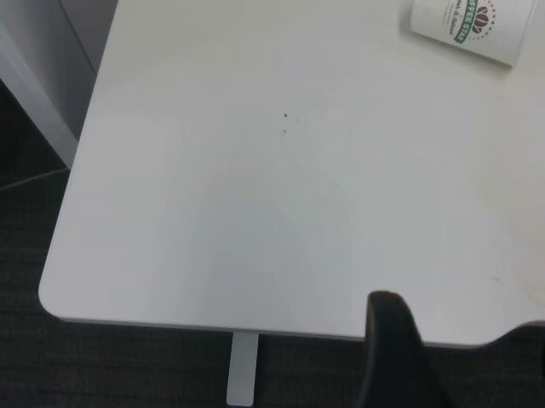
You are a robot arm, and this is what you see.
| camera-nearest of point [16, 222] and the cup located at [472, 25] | The cup located at [472, 25] |
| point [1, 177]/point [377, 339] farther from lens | Point [1, 177] |
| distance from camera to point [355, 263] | 19.0 inches |
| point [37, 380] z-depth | 46.7 inches |
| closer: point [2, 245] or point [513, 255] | Point [513, 255] |
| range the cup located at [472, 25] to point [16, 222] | 48.2 inches |
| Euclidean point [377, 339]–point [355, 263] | 15.2 inches |
